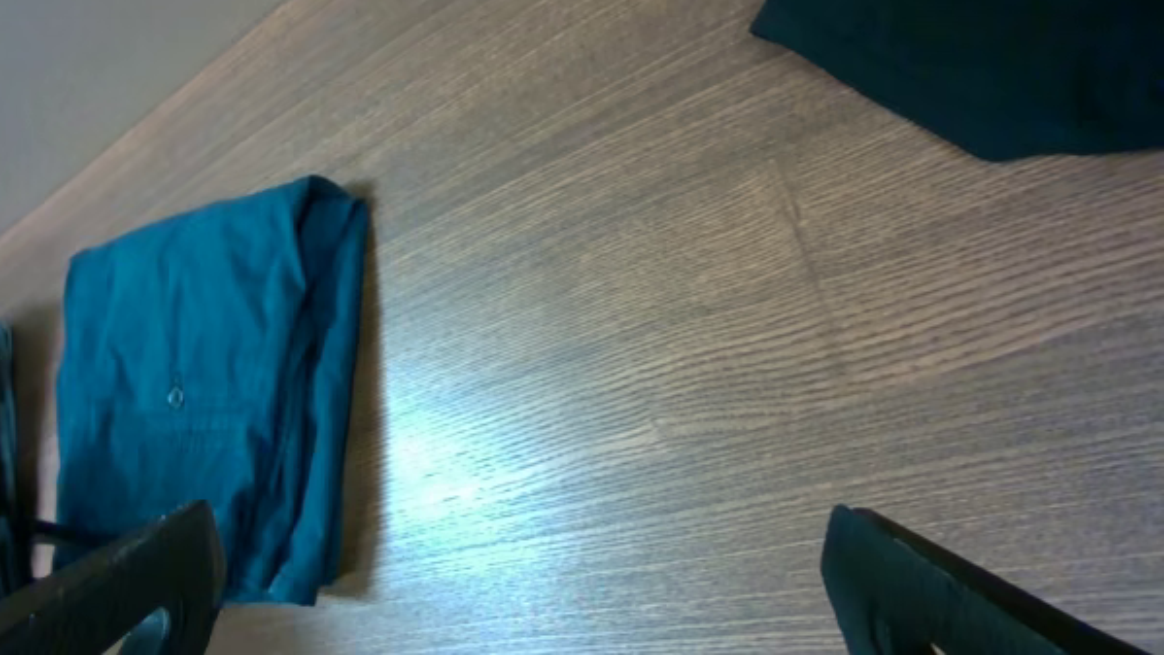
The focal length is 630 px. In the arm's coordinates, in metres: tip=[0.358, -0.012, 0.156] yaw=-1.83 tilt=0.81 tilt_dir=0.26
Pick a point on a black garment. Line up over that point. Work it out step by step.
Black garment: pixel (1001, 45)
Going straight down, the gripper lands at: (742, 495)
Error right in the image ≈ 0.101 m
Error up in the image ≈ 0.152 m
Image right, in the arm's axes = (cos(yaw), sin(yaw)) = (cos(-1.83), sin(-1.83)) = (-0.256, -0.967)
Image up, in the arm's axes = (-sin(yaw), cos(yaw)) = (0.967, -0.256)
Move = error right × image right + error up × image up = 0.101 × (-0.256, -0.967) + 0.152 × (0.967, -0.256) = (0.121, -0.137) m
New position = tip + move = (0.358, -0.012) + (0.121, -0.137) = (0.479, -0.149) m
Length of the move = √(0.121² + (-0.137)²) = 0.183 m
Already lined up (within 0.02 m)? 0.183 ≥ 0.02, so no
